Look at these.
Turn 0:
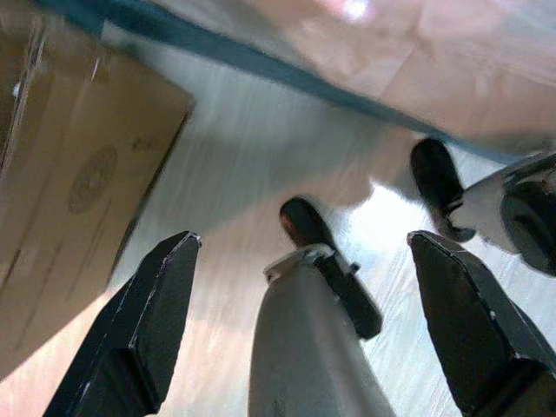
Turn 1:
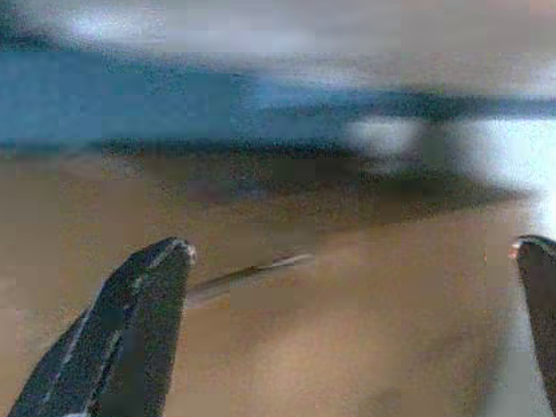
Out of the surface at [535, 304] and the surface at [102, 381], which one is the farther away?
surface at [535, 304]
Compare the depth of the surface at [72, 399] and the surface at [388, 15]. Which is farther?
surface at [388, 15]
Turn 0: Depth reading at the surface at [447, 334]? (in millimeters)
89
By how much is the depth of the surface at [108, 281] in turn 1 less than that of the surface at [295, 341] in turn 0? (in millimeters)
96
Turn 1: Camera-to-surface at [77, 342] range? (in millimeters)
78
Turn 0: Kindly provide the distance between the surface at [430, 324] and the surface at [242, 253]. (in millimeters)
544
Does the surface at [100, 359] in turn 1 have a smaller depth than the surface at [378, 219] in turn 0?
Yes
